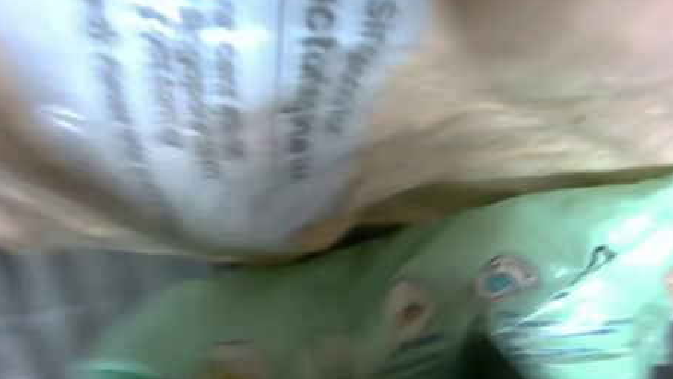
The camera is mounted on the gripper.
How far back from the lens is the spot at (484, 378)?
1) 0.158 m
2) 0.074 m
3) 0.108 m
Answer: 2
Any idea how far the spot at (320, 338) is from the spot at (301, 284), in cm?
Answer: 1.4 cm
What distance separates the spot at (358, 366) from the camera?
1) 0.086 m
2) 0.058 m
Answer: 1
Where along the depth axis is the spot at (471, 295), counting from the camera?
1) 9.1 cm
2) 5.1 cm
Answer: 1
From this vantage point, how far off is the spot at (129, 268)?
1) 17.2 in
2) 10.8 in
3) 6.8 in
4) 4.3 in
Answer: 4
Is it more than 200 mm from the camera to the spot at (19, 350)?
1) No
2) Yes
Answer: 1
